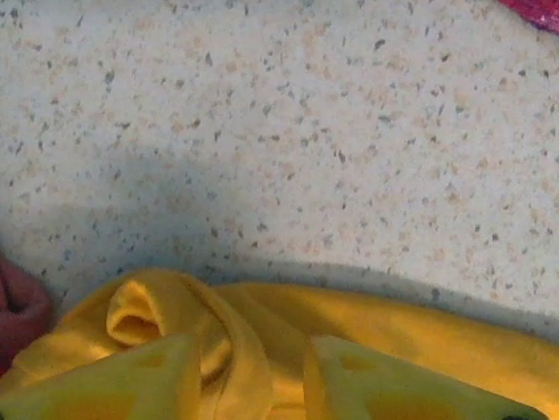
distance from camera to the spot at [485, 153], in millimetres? roughly 186 mm
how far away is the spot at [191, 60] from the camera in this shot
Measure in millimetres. roughly 169 mm
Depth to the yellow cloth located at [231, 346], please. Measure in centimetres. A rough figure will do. roughly 14 cm
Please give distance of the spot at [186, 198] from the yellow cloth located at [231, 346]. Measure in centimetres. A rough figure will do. roughly 6 cm
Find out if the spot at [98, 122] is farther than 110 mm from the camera yes
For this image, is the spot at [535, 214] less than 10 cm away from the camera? no
